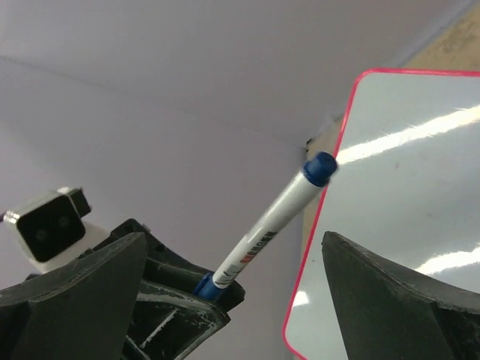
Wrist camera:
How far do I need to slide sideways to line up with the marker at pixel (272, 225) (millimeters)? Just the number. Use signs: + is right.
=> 16
